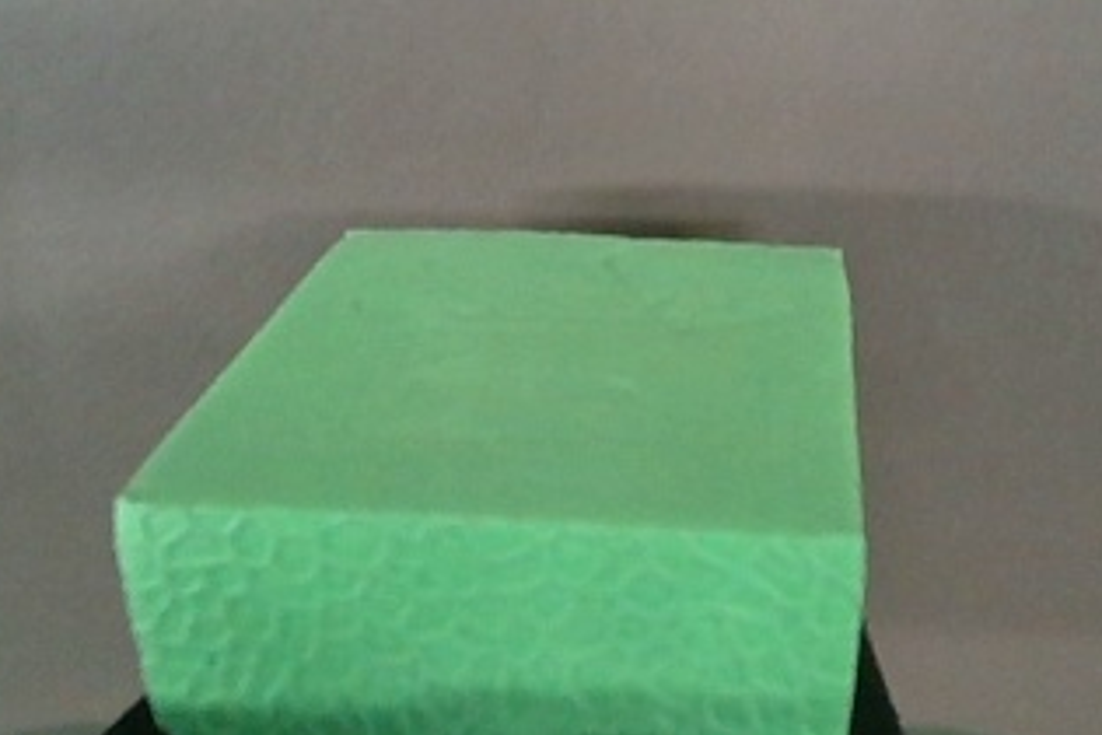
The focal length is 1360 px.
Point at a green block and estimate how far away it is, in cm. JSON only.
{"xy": [491, 558], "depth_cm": 10.9}
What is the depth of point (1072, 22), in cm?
17.9
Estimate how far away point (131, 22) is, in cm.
18.9
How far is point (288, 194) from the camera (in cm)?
19.5
